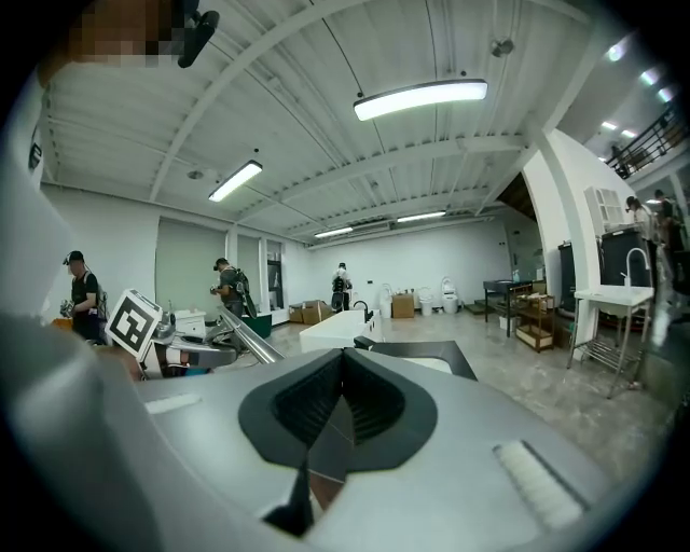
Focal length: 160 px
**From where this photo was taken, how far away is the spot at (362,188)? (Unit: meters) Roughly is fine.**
3.0 m

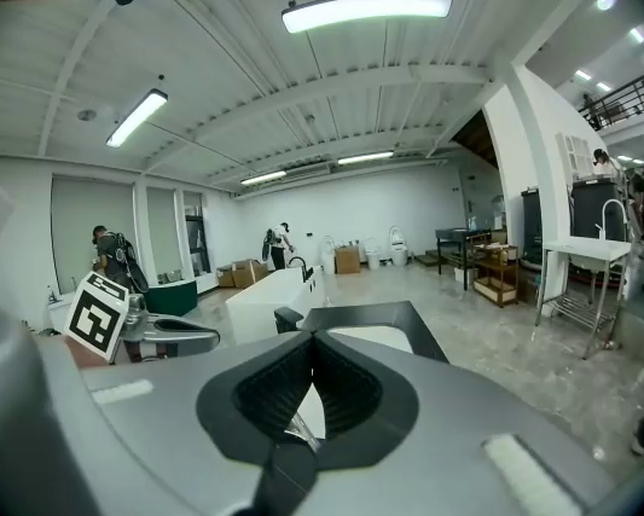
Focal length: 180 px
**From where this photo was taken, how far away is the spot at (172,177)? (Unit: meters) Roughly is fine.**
2.9 m

